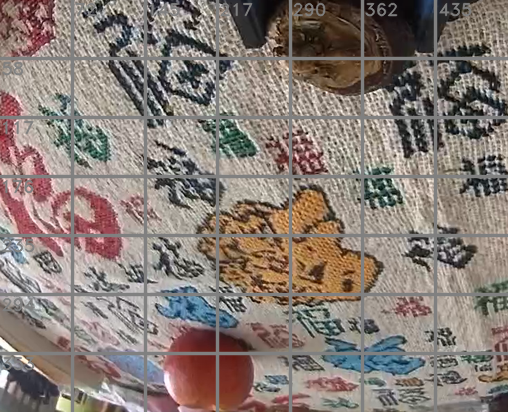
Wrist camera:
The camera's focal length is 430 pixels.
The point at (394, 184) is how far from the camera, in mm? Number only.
163
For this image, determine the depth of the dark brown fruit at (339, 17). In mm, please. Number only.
95
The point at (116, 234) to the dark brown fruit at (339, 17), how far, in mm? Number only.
190
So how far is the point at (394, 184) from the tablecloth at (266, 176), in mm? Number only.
52
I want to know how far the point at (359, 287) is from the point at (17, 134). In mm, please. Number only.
200
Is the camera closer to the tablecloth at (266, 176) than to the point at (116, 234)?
Yes
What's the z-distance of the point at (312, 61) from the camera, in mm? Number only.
105
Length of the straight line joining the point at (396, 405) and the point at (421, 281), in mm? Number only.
246
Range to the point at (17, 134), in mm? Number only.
201
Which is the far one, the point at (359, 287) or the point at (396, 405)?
point at (396, 405)
